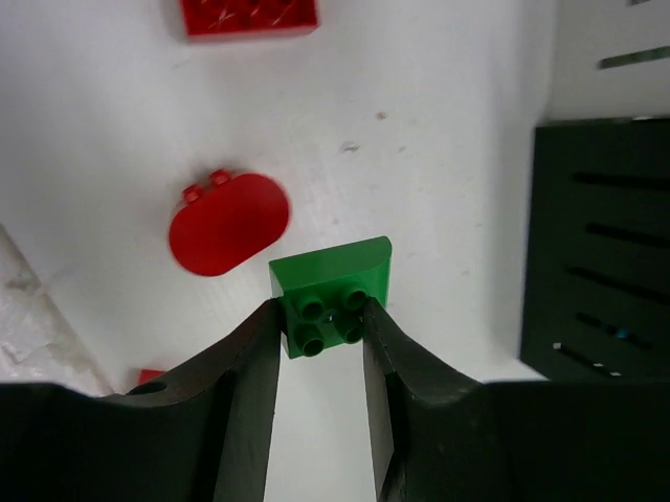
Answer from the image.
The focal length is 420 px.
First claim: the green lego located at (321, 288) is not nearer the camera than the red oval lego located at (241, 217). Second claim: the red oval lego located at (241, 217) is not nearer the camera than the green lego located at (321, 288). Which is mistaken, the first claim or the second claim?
the first claim

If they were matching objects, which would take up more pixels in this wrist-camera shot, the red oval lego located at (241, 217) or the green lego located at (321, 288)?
the green lego

